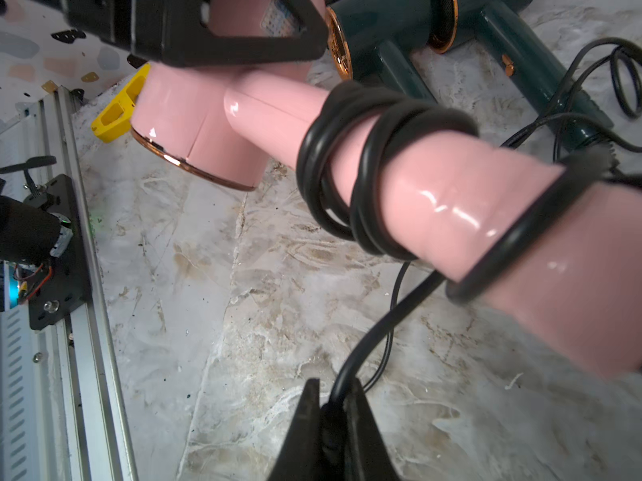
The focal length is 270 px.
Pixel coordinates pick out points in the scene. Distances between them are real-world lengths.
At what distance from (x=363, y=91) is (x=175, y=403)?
29.1 cm

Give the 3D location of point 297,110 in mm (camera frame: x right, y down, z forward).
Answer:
(-9, -49, 109)

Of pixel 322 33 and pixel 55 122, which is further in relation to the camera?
pixel 55 122

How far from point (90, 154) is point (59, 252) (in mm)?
154

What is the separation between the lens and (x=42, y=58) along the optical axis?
0.464m

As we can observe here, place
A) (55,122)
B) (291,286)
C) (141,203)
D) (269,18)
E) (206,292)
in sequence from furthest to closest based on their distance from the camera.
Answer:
(55,122) → (141,203) → (206,292) → (291,286) → (269,18)

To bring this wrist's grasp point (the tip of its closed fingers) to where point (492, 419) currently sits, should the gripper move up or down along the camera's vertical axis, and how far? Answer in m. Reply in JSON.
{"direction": "down", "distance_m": 0.072}

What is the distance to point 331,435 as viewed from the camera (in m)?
0.080

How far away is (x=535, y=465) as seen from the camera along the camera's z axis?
17.9cm

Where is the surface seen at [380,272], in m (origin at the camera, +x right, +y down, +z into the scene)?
(0.055, 0.028, 0.248)

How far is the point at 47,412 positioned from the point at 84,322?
8.2 cm

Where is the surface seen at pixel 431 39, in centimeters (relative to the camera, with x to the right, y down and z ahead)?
(13.0, -22.1, 31.1)

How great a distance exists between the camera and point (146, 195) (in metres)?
0.357

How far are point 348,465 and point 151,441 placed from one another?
258 mm

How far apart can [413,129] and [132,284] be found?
0.344 metres

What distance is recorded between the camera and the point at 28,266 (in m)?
0.336

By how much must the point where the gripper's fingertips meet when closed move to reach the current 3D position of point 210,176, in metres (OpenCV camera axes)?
(-0.063, -0.082, 0.051)

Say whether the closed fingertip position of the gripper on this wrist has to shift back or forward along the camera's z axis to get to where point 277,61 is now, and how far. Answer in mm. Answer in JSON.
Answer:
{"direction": "forward", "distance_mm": 37}

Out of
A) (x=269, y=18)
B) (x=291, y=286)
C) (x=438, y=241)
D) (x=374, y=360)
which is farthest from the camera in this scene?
(x=291, y=286)

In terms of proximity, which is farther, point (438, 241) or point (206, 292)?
point (206, 292)

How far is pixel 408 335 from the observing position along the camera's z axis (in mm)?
225

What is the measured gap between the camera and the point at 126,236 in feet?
1.119

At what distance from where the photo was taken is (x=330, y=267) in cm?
26.3

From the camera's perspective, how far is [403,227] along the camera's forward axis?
79mm

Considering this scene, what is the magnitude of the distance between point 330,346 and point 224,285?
0.126 meters

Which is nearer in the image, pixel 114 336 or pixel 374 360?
pixel 374 360

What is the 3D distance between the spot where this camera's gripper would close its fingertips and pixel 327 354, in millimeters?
148
